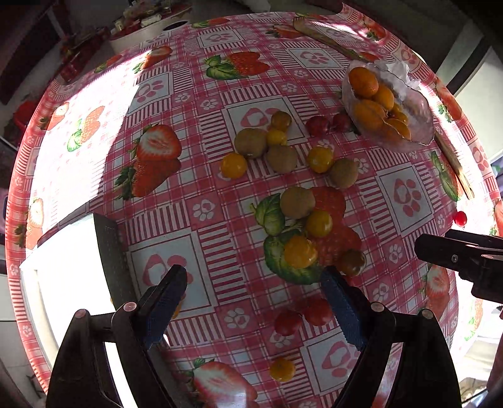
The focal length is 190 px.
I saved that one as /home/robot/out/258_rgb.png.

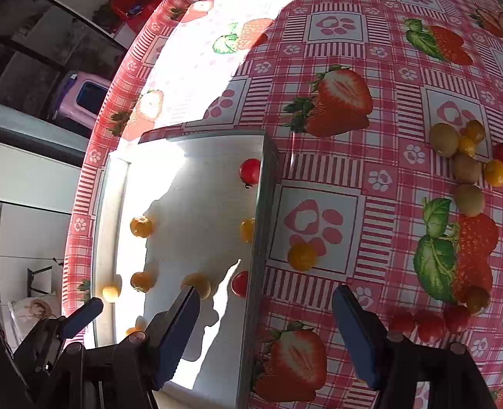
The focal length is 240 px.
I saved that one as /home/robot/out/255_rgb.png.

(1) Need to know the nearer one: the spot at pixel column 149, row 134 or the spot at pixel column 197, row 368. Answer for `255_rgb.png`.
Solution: The spot at pixel column 197, row 368, it seems.
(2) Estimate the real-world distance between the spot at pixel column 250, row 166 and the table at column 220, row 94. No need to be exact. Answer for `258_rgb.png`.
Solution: My estimate is 11 centimetres.
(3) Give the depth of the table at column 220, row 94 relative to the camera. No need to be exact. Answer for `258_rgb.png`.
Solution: It's roughly 19 centimetres from the lens.
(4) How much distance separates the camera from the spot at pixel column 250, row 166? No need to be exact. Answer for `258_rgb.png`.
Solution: Roughly 17 centimetres from the viewpoint.
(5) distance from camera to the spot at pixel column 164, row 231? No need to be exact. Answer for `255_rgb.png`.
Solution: Approximately 23 centimetres.
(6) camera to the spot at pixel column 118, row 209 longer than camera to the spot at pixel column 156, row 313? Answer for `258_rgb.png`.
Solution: Yes
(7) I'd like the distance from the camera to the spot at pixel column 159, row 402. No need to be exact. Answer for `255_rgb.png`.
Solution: About 18 centimetres from the camera.
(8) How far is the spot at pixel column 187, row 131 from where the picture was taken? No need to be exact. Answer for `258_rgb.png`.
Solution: It's about 18 centimetres away.
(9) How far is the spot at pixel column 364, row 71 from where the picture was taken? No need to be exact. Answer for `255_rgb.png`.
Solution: 19 centimetres from the camera.
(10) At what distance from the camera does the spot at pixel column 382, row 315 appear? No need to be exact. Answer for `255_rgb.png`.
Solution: It's 14 centimetres away.
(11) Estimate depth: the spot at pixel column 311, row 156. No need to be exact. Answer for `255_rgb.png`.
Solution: 19 centimetres, roughly.
